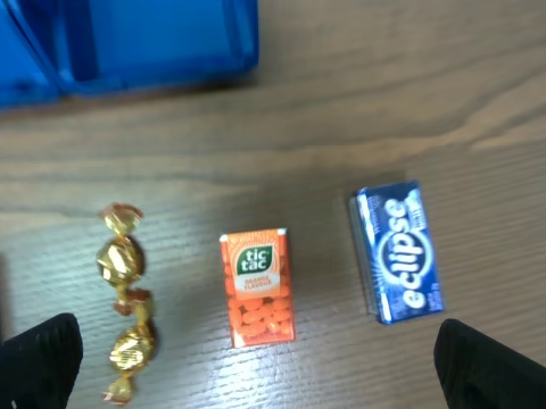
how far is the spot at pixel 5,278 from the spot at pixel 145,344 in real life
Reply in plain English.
The segment joining the spot at pixel 145,344 and the spot at pixel 5,278 has a length of 0.089 m.
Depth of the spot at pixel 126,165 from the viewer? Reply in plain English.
From the lens, the spot at pixel 126,165 is about 0.218 m away.
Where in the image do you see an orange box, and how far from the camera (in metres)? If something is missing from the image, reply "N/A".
258,288, 0.209 m
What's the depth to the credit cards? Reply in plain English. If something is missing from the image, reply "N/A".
N/A
